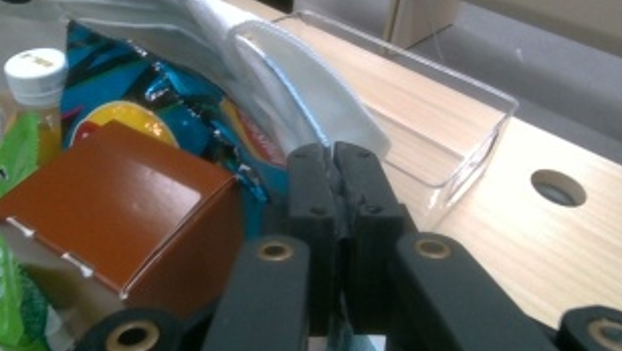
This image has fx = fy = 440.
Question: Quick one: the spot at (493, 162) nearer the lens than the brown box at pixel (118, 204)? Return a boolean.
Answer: false

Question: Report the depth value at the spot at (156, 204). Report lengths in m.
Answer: 0.133 m

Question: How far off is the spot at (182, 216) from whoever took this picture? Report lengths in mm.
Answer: 130 mm

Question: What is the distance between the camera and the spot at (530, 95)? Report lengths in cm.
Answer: 176.0 cm

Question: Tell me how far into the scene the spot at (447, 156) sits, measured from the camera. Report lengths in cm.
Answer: 44.7 cm

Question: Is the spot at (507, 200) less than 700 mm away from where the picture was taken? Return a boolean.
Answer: true

